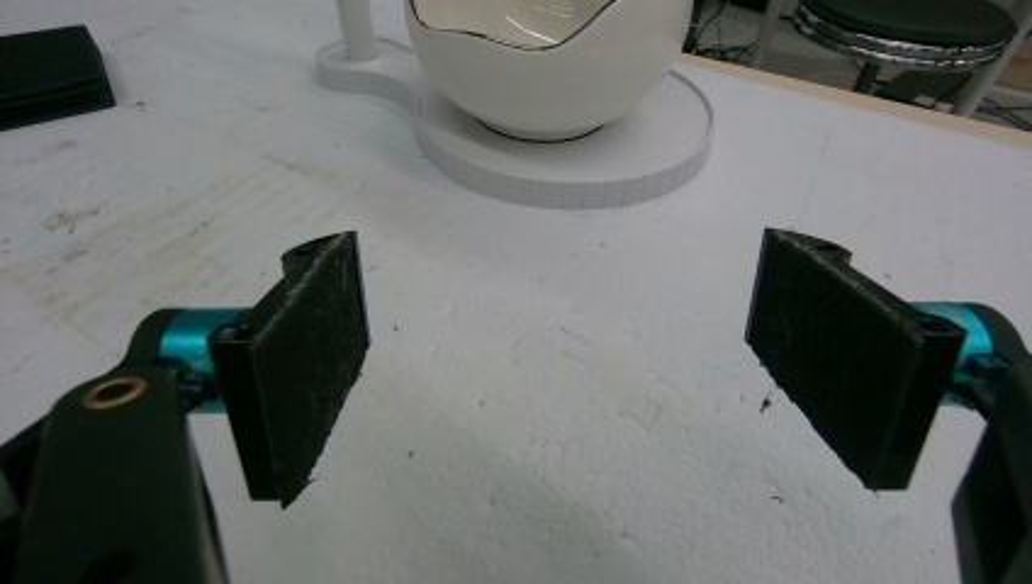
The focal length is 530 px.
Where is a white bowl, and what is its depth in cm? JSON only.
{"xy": [546, 66], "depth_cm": 21.4}
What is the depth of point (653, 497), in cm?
15.4
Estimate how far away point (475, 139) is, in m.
0.269
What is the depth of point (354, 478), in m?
0.156
